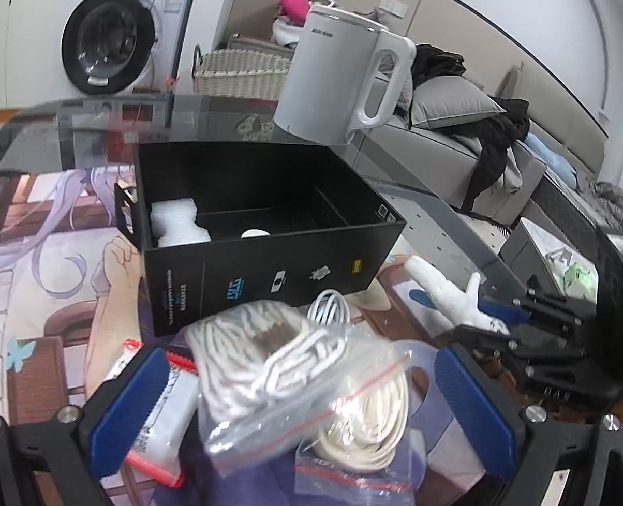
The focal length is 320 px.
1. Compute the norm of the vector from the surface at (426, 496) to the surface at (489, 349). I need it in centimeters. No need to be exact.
11 cm
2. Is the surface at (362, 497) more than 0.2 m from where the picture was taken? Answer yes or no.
no
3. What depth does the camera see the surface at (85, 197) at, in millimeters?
242 mm
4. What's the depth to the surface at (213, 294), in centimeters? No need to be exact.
18 cm
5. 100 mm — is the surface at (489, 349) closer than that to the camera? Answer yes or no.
no
